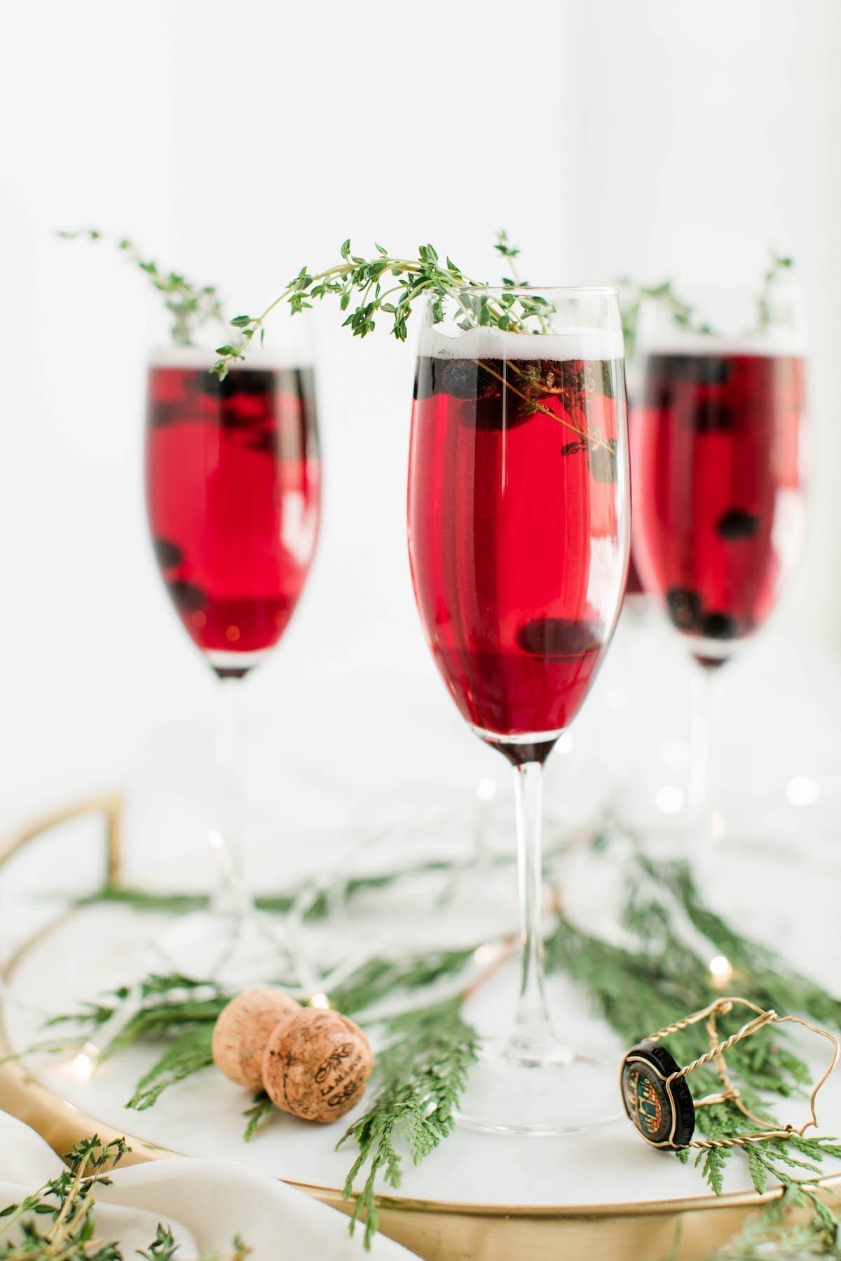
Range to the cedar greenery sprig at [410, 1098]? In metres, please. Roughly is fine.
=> Depth: 0.52 m.
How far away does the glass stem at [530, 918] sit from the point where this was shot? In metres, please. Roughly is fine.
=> The depth is 0.55 m.
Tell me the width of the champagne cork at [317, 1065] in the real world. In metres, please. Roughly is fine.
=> 0.03 m or so.
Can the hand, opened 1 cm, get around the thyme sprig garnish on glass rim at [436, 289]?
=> No.
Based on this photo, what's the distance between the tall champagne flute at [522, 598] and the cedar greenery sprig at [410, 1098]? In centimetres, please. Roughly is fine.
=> Looks like 14 cm.
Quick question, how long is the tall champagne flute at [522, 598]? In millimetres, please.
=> 219 mm.
